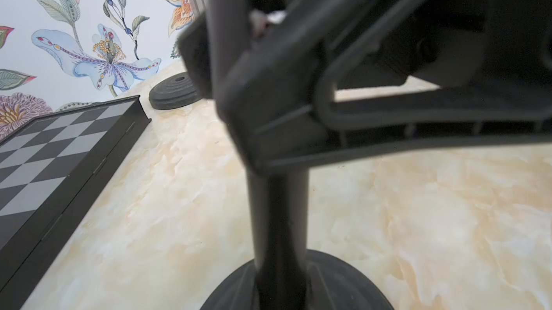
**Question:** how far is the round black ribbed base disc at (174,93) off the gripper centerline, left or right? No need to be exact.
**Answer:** 167 mm to the left.

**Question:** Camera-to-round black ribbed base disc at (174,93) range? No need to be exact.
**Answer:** Around 403 mm.

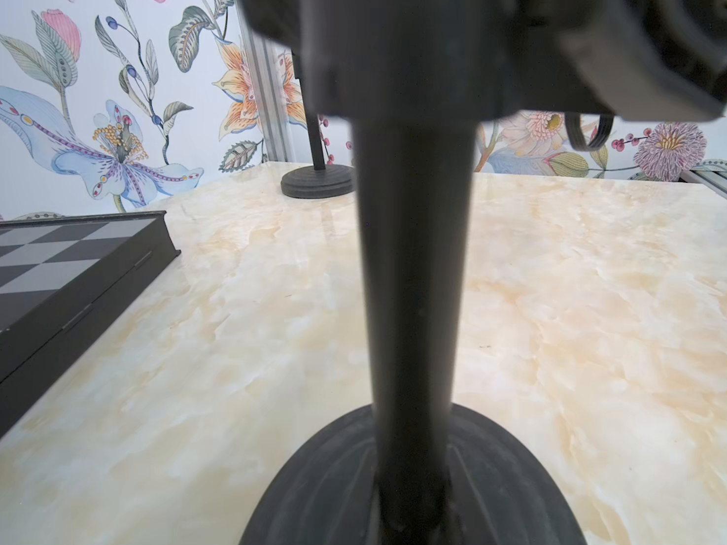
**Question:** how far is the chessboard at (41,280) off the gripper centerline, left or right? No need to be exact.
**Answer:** 222 mm to the left.

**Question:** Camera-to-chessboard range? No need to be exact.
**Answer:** Around 198 mm.

